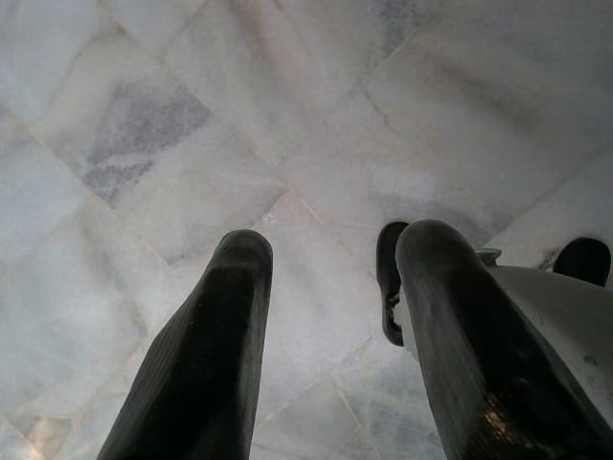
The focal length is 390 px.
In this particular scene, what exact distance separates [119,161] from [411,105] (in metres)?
0.50

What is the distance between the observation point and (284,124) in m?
0.63

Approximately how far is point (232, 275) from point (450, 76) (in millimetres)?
626

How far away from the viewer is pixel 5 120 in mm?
697

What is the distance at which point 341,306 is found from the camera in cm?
63.7

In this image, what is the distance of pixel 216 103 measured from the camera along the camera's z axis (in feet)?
2.10

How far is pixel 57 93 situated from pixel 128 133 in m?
0.15

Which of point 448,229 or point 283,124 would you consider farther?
point 283,124

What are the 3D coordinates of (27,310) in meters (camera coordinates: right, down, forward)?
(-0.520, 0.150, 0.714)

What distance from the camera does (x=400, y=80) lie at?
60.9 cm

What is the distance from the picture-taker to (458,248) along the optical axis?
0.282 feet

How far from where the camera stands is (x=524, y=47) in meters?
0.59

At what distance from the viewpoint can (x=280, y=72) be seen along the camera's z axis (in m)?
0.63

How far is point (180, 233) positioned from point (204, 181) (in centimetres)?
9.8

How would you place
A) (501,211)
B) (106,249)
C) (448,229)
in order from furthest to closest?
(106,249), (501,211), (448,229)

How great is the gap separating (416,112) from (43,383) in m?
0.82

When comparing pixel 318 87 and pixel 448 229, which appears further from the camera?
pixel 318 87

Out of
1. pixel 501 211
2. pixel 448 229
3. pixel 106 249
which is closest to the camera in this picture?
pixel 448 229

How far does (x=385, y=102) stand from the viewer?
0.61m

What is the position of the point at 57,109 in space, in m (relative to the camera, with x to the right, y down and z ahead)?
(-0.442, -0.209, 0.680)

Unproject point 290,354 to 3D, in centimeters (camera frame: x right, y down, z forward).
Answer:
(-3.2, 21.0, 65.5)

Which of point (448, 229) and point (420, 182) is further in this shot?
point (420, 182)

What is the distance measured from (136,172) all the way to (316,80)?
1.118 feet
